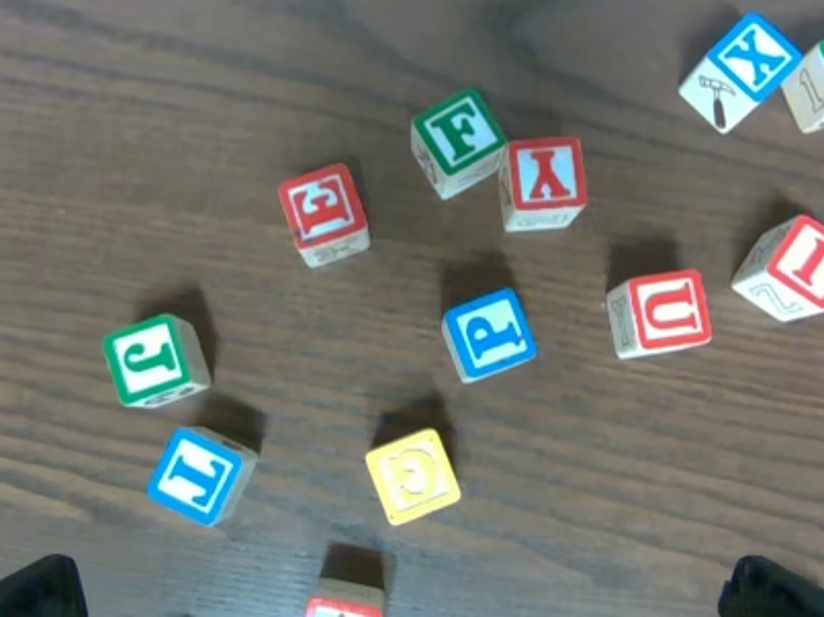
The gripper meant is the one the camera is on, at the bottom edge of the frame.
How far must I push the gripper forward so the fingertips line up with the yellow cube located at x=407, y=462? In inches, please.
approx. 6in
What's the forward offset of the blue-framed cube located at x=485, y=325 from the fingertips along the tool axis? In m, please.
approx. 0.17m
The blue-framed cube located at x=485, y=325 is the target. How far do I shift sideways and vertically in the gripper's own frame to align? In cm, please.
4cm to the right, 3cm down
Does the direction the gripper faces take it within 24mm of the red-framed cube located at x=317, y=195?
no
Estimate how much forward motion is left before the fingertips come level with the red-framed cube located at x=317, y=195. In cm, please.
approx. 20cm
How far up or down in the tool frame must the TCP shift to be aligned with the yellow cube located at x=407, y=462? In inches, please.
3in down
